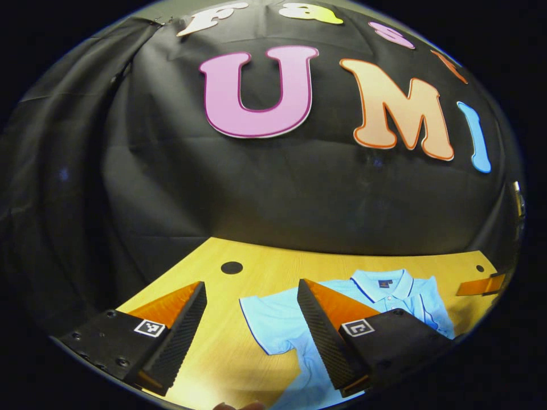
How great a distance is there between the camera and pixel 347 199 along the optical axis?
1.317ft

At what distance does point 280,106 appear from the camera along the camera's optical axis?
1.146 ft

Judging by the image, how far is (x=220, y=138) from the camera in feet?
1.269

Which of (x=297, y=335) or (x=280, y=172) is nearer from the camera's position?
(x=297, y=335)

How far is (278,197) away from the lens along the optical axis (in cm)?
42.3

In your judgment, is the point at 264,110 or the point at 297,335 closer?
the point at 297,335

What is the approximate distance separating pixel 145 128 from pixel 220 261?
477mm

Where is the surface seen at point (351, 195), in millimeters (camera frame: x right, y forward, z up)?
(181, 396, 25)

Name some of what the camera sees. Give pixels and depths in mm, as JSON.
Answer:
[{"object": "pale wooden worktop", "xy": [277, 265], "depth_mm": 406}]

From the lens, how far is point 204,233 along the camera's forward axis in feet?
1.636

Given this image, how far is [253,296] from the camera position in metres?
0.294

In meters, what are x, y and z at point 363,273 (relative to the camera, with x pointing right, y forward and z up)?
(0.206, 0.348, -0.171)

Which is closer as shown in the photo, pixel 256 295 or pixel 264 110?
pixel 256 295

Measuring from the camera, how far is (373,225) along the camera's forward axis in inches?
16.15

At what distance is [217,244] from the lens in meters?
0.476

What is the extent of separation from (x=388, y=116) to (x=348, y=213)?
0.953 ft

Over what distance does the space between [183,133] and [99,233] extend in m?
0.510

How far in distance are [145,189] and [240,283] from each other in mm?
407
